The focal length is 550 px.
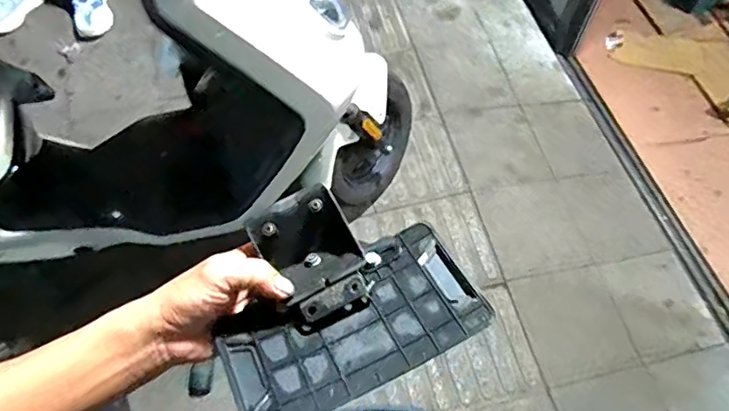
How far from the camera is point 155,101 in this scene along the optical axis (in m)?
1.774

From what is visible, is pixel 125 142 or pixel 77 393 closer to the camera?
pixel 77 393

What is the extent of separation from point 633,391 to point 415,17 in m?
1.354

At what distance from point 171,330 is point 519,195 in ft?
4.604

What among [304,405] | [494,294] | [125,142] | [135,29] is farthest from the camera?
[135,29]

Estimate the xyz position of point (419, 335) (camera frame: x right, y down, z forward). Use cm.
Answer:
(4.1, 9.8, 41.1)

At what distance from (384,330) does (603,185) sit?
1500 mm

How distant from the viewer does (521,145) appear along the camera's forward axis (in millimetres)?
1721

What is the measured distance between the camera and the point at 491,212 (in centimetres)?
162.5

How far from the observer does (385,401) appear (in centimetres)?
135.1

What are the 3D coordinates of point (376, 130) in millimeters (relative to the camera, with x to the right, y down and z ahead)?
(29, -185, 1350)

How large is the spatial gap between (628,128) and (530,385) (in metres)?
1.029

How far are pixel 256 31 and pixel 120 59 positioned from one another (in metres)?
1.125

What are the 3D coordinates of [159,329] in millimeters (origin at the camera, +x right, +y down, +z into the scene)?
(-153, 92, 407)

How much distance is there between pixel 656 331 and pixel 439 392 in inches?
25.06

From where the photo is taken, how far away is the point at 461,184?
5.418ft

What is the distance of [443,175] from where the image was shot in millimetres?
1657

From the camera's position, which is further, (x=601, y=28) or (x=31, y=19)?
(x=601, y=28)

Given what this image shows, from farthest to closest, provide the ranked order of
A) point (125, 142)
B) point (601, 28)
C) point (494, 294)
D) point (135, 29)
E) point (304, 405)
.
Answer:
point (601, 28)
point (135, 29)
point (494, 294)
point (125, 142)
point (304, 405)

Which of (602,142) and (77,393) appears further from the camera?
(602,142)

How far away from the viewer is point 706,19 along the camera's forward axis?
82.18 inches

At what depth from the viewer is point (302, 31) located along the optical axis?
38.00 inches

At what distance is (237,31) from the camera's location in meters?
0.866
